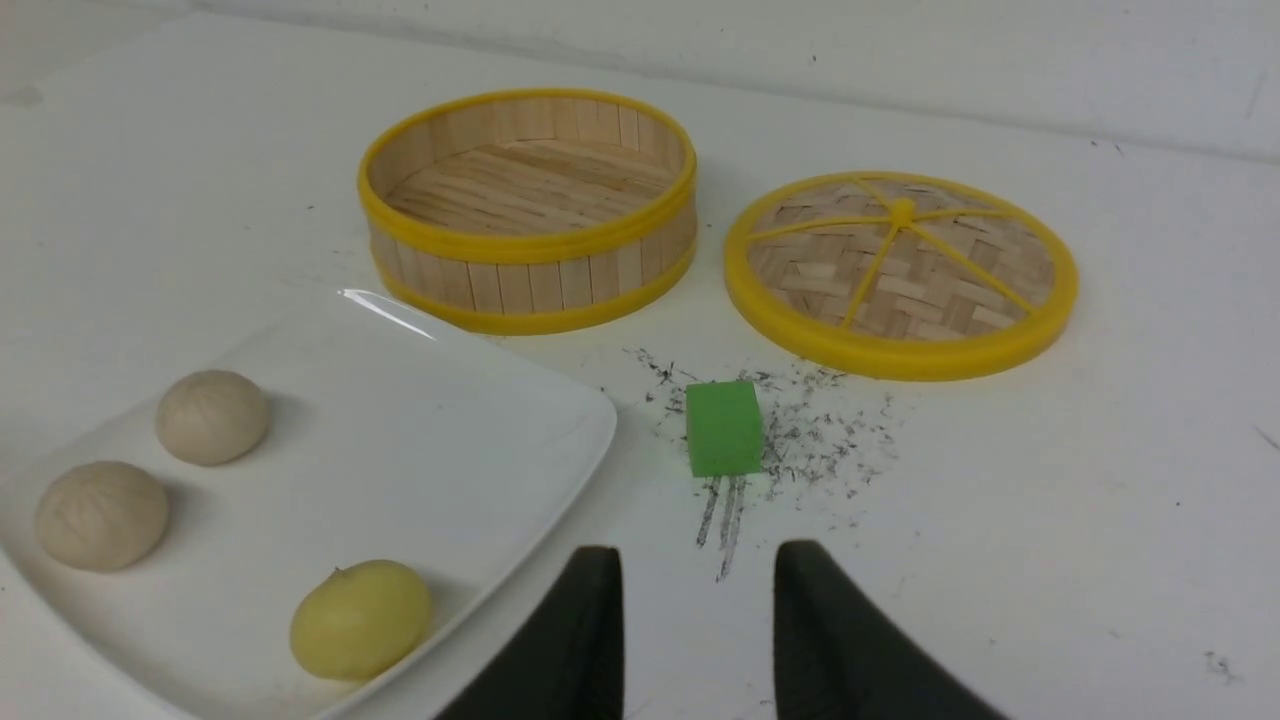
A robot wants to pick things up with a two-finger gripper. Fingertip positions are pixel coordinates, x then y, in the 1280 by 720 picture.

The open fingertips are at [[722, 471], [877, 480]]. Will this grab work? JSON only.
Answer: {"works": false, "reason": "finger_hits_object"}

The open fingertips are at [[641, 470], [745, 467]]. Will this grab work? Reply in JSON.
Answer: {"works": false, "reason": "finger_hits_object"}

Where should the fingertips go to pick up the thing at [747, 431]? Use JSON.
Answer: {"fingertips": [[666, 443], [776, 440]]}

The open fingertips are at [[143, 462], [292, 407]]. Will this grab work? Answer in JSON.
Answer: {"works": true}

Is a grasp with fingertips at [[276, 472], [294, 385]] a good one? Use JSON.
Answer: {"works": false, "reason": "slips"}

